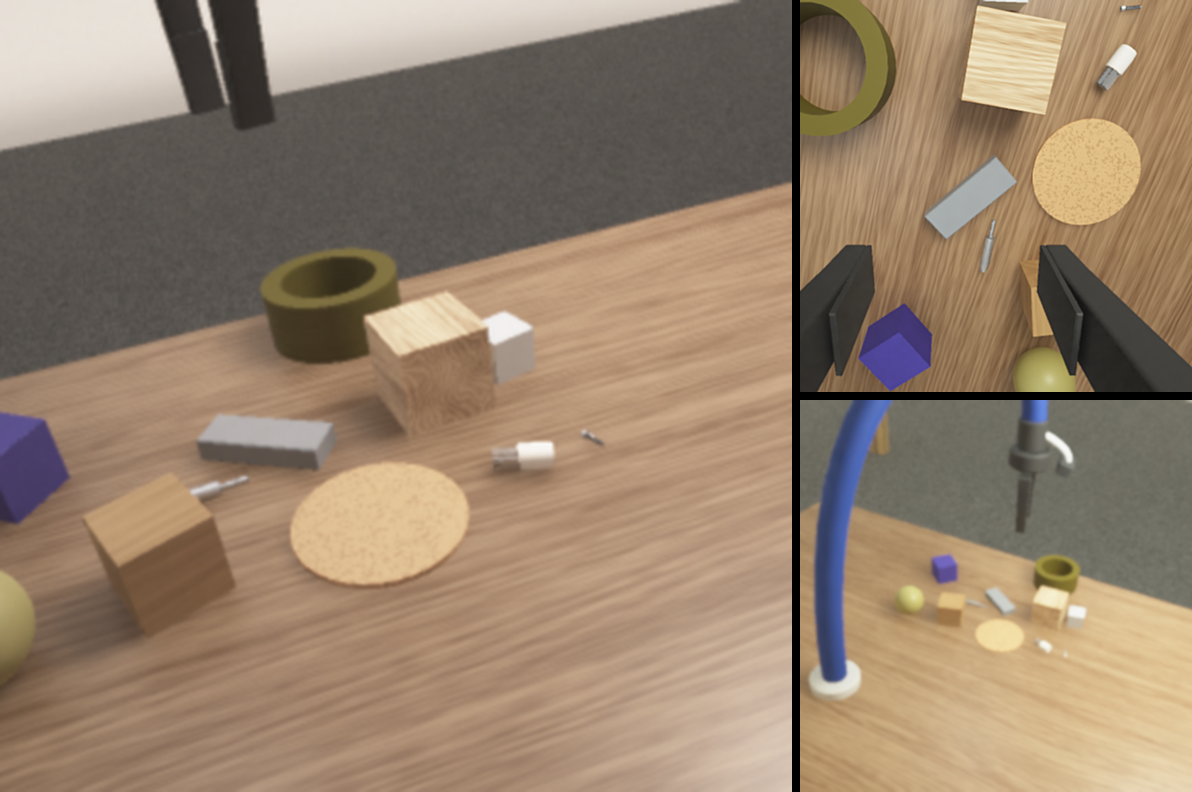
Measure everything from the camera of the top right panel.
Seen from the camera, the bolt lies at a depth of 29.5 centimetres.
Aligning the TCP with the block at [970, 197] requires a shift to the right.
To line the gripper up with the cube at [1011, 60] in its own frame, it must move 8.3 centimetres up.
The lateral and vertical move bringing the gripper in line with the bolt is 14.2 centimetres to the right and 12.7 centimetres up.
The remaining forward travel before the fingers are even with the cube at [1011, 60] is 14.4 centimetres.
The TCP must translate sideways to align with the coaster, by 12.0 centimetres to the right.
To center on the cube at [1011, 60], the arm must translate right.
